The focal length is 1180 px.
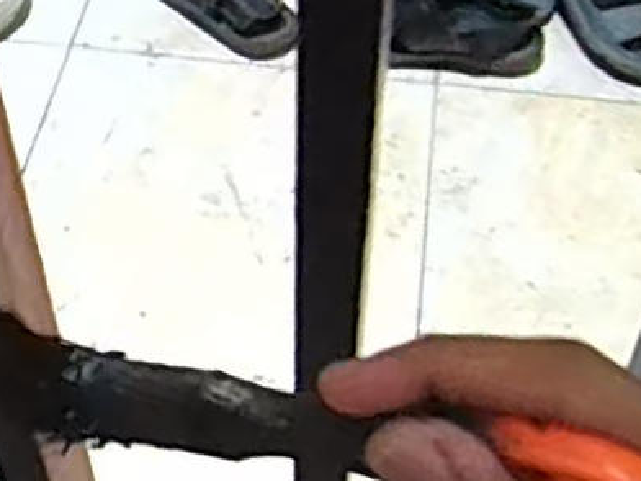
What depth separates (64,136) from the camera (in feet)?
3.994

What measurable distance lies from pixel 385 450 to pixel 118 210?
96.4 cm

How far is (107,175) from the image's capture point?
3.839ft

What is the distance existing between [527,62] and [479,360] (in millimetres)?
1144

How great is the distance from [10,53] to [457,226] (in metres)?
0.528

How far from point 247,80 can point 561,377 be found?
1.100 metres

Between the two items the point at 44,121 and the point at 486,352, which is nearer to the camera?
the point at 486,352

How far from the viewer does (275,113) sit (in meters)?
1.244

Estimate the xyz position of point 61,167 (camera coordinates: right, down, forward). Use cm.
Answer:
(-26.0, -7.3, 119.0)

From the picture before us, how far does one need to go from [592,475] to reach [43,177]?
3.370 ft

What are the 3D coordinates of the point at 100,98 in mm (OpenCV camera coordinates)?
(-236, -152, 1267)

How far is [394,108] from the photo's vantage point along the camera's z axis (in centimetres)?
128.5

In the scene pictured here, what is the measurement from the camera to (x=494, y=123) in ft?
4.146

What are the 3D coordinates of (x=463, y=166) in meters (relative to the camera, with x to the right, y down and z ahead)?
(0.149, -0.077, 1.225)

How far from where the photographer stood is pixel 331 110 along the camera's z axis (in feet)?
4.193

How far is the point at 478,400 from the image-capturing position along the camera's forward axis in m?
0.222

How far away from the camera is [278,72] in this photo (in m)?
1.300

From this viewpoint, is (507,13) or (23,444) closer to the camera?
(23,444)

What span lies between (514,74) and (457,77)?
65 millimetres

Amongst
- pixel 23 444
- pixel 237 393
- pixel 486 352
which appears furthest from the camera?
pixel 23 444

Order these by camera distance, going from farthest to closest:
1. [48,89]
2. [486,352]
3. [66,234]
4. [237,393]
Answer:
[48,89]
[66,234]
[237,393]
[486,352]

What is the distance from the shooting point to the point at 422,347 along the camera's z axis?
0.231 m
